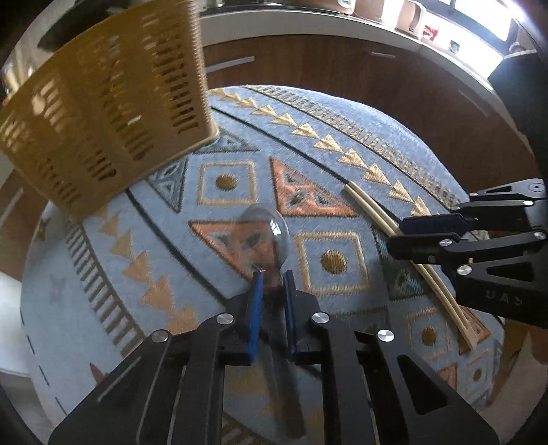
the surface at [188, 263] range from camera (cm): 13.3
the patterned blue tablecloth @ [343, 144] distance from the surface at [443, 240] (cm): 13.4
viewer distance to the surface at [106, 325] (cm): 10.7
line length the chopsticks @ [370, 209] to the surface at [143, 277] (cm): 17.8
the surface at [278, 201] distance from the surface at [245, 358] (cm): 11.4
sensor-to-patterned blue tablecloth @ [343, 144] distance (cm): 18.9
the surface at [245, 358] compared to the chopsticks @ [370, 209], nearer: surface at [245, 358]
